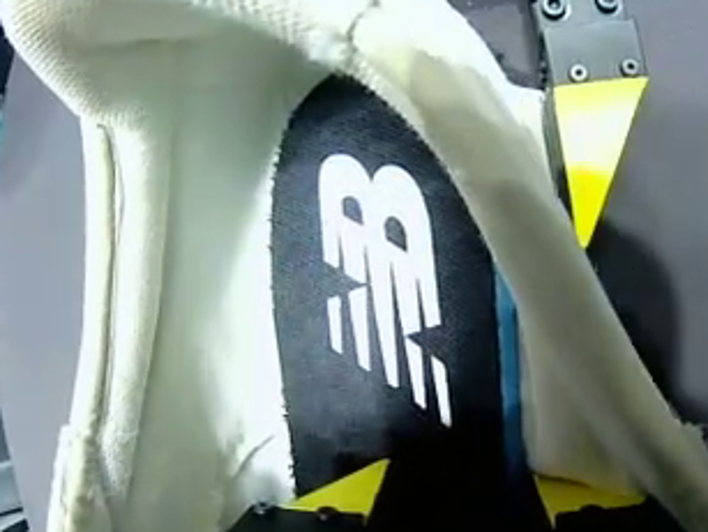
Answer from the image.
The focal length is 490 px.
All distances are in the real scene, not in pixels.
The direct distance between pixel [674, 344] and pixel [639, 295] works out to 0.016 meters.
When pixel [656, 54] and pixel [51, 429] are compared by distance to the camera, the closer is pixel [656, 54].
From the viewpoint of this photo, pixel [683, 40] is 0.109 meters away.
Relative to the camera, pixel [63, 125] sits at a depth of 0.250 meters.
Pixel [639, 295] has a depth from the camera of 0.112 meters.
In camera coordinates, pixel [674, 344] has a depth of 0.106 meters.
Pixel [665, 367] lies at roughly 0.107 meters from the camera.
